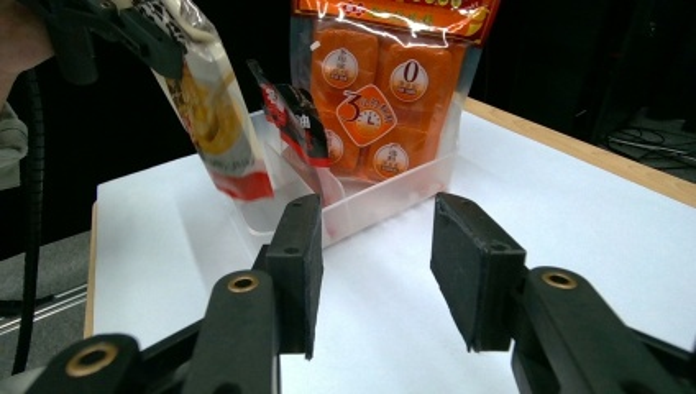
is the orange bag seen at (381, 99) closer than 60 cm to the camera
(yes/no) Yes
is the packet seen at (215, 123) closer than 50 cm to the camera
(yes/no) Yes
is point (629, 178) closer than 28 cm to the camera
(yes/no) No
